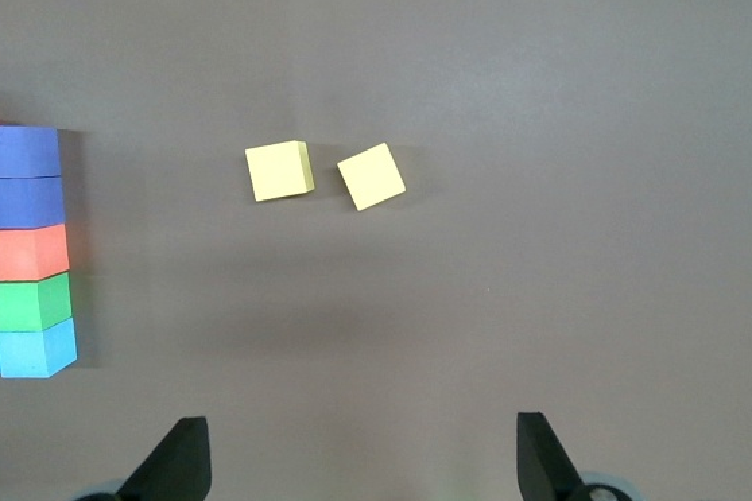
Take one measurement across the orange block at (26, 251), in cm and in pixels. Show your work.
True span ≈ 6.1 cm
Opposite edges: (25, 231), (29, 281)
Span in the image = √((29 - 25)² + (281 - 231)²) = 50 px
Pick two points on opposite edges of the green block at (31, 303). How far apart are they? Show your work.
True span ≈ 6.0 cm
Opposite edges: (28, 282), (35, 330)
Span in the image = √((35 - 28)² + (330 - 282)²) = 49 px
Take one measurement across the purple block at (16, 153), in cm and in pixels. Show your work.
True span ≈ 5.8 cm
Opposite edges: (16, 127), (16, 177)
Span in the image = 177 - 127 = 50 px
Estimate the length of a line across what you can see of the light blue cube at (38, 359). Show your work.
True span ≈ 5.8 cm
Opposite edges: (33, 332), (42, 377)
Span in the image = √((42 - 33)² + (377 - 332)²) = 46 px
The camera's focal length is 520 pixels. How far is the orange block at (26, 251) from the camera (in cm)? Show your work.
Distance = focal length × true span / span in the image = 520 × 6.1 / 50 = 63.4 cm
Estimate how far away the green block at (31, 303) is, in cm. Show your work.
Distance = focal length × true span / span in the image = 520 × 6.0 / 49 = 63.7 cm
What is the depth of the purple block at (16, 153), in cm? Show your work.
Distance = focal length × true span / span in the image = 520 × 5.8 / 50 = 60.3 cm
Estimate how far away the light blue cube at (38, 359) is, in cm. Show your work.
Distance = focal length × true span / span in the image = 520 × 5.8 / 46 = 65.6 cm
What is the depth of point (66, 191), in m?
0.672
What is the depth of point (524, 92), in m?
0.645
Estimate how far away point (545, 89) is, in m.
0.644
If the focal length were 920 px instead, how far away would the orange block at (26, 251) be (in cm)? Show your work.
Distance = focal length × true span / span in the image = 920 × 6.1 / 50 = 112.2 cm
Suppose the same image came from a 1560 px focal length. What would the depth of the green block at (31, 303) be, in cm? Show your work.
Distance = focal length × true span / span in the image = 1560 × 6.0 / 49 = 191.0 cm
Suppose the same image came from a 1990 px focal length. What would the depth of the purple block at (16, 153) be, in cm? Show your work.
Distance = focal length × true span / span in the image = 1990 × 5.8 / 50 = 230.8 cm
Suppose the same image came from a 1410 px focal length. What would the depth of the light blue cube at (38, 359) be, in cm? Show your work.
Distance = focal length × true span / span in the image = 1410 × 5.8 / 46 = 177.8 cm
